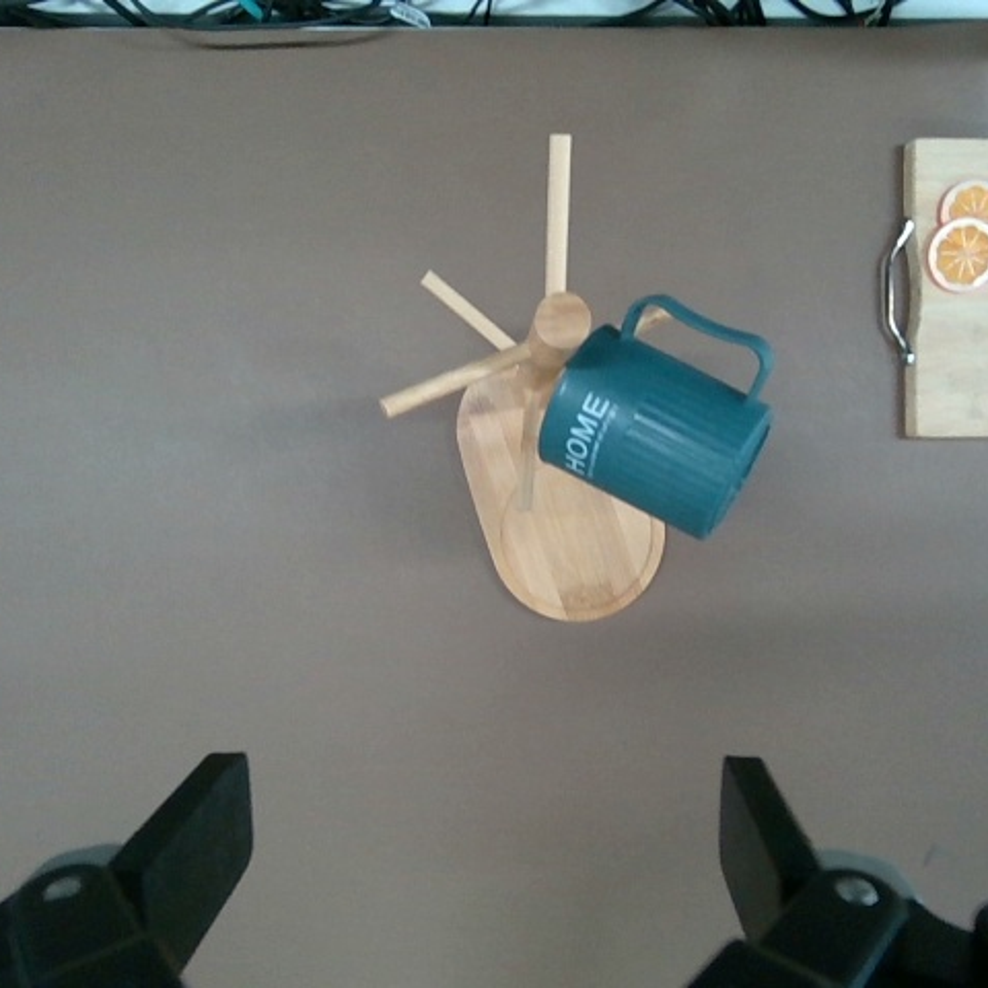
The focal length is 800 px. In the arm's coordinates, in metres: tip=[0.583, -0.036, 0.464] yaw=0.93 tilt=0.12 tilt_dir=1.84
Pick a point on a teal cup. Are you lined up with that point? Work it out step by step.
Teal cup: pixel (645, 427)
Spot straight below the gripper: (481, 586)
Error right in the picture ≈ 0.080 m
Error up in the picture ≈ 0.098 m
Picture right, in the arm's axes = (cos(yaw), sin(yaw)) = (cos(0.93), sin(0.93)) = (0.598, 0.802)
Picture up, in the arm's axes = (-sin(yaw), cos(yaw)) = (-0.802, 0.598)
Move = error right × picture right + error up × picture up = 0.080 × (0.598, 0.802) + 0.098 × (-0.802, 0.598) = (-0.031, 0.123) m
Goal = tip + move = (0.583, -0.036) + (-0.031, 0.123) = (0.552, 0.087) m
Length of the move = √((-0.031)² + 0.123²) = 0.127 m
Lined up (within 0.02 m)? 0.127 ≥ 0.02, so no
